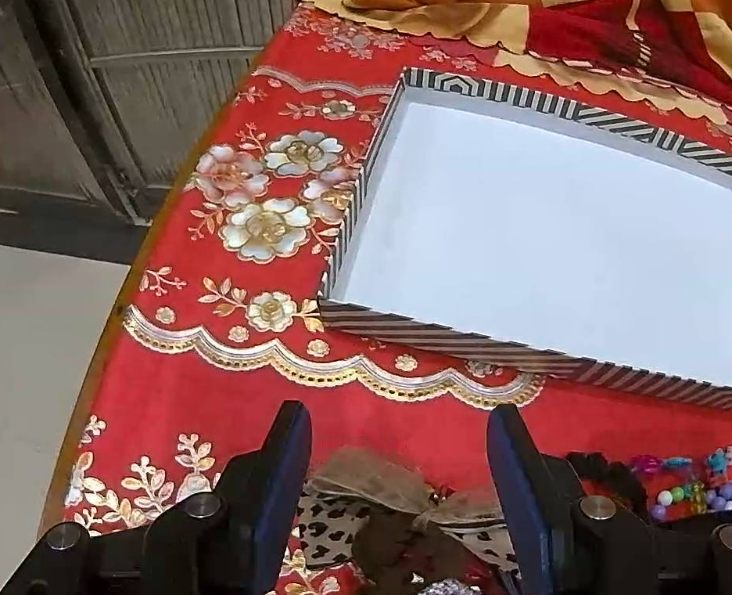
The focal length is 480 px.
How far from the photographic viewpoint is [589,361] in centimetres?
23.3

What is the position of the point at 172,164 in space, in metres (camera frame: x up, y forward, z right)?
(0.356, 1.189, -0.523)

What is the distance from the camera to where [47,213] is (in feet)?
4.53

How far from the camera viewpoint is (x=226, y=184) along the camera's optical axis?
34.3 cm

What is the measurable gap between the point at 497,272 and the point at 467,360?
2.58 inches

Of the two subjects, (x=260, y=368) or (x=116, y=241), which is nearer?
(x=260, y=368)

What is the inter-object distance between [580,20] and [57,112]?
1135 mm

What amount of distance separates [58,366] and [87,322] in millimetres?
157

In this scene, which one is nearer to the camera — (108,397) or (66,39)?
(108,397)

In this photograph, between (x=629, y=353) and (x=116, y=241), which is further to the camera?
(x=116, y=241)

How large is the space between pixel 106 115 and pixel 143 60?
0.24 meters

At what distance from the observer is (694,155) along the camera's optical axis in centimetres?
33.7

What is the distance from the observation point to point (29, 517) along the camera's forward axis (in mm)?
965

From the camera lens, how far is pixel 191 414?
0.862 ft

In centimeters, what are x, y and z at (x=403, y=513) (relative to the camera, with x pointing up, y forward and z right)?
(-9.9, 20.5, 1.6)

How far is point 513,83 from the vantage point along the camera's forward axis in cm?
41.5

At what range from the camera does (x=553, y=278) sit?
301 mm

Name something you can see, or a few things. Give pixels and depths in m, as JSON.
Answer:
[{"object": "brown scrunchie", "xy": [394, 560], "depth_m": 0.205}, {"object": "spotted bow", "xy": [335, 519], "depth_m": 0.232}]
